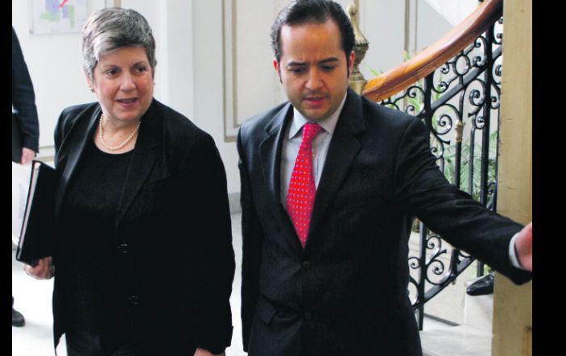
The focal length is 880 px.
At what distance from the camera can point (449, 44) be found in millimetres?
3226

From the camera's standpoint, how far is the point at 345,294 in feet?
6.85

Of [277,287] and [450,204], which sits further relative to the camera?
[277,287]

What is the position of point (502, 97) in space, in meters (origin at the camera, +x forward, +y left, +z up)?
(1.52, -0.38, 0.14)

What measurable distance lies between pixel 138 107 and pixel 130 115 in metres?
0.03

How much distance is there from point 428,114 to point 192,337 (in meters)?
1.53

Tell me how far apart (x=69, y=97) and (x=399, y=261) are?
5.45m

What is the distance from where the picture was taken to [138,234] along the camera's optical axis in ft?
7.55

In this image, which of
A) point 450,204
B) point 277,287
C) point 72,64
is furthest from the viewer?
point 72,64

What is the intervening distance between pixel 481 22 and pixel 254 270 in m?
1.41

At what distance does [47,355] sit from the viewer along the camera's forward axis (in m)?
4.79

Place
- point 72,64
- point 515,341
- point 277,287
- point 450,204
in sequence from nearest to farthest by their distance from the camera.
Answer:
point 515,341 → point 450,204 → point 277,287 → point 72,64

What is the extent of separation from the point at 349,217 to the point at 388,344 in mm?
333

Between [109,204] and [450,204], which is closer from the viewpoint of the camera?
[450,204]

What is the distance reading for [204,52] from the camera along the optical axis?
26.3 feet

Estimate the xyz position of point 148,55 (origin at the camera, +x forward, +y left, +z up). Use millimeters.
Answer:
(2305, 353, 320)

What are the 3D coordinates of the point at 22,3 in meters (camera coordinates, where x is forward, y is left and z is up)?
(6.70, 1.99, 1.33)

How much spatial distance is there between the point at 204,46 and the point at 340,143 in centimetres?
609

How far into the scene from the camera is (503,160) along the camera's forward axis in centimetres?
152

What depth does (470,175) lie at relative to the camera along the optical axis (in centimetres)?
356

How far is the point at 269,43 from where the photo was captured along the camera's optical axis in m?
8.10

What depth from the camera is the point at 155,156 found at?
234 cm

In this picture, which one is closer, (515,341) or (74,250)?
(515,341)
